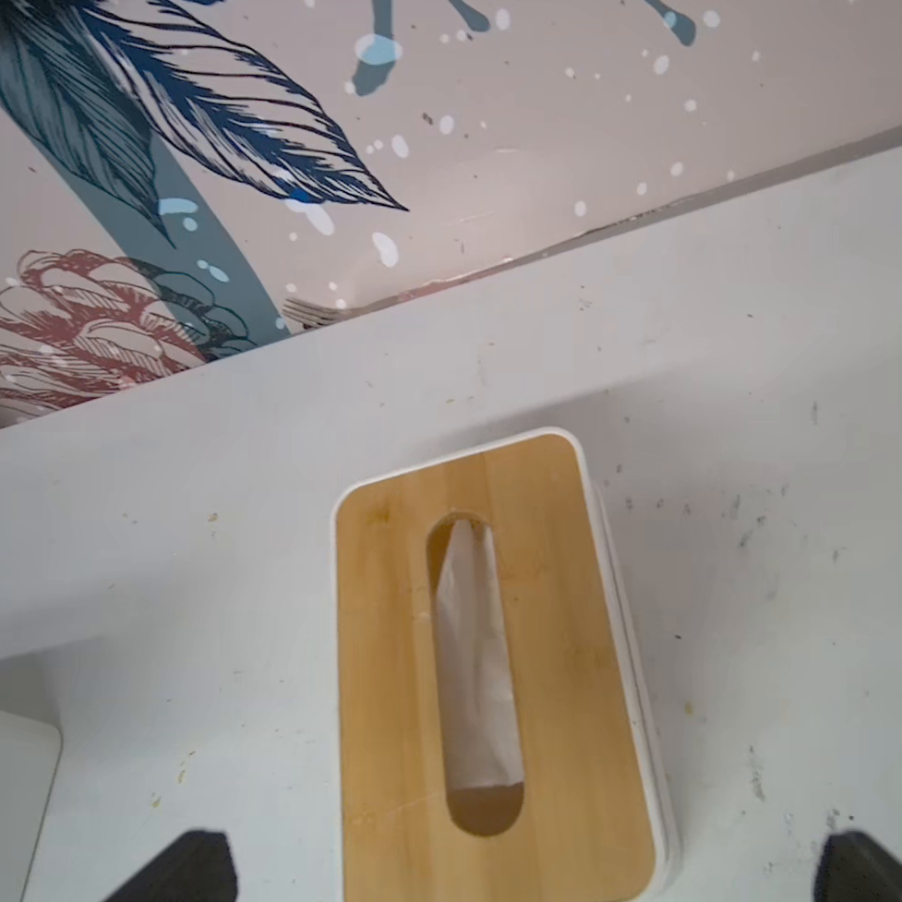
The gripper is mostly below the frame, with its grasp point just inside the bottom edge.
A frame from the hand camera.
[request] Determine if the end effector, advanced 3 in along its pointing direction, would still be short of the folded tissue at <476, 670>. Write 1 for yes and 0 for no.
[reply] 1
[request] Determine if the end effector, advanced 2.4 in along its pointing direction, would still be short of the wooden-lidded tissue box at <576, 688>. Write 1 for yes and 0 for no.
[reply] 1
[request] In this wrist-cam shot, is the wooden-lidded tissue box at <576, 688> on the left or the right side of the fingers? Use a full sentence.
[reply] To center on the wooden-lidded tissue box at <576, 688>, the arm must translate right.
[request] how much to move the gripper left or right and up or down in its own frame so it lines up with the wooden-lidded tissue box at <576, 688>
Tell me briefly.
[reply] Move 0.8 in to the right and 2.8 in down.
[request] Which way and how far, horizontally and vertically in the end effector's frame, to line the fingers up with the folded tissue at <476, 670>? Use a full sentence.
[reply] It's 0.7 in to the left and 3.1 in down in the gripper's frame.
